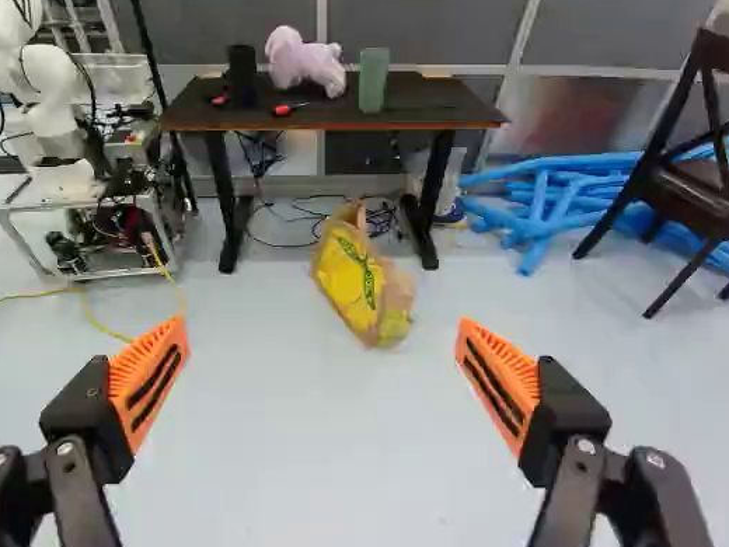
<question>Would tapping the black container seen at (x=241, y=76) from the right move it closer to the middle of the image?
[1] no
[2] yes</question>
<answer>[1]</answer>
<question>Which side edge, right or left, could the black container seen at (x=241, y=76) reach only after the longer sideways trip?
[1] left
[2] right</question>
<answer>[2]</answer>
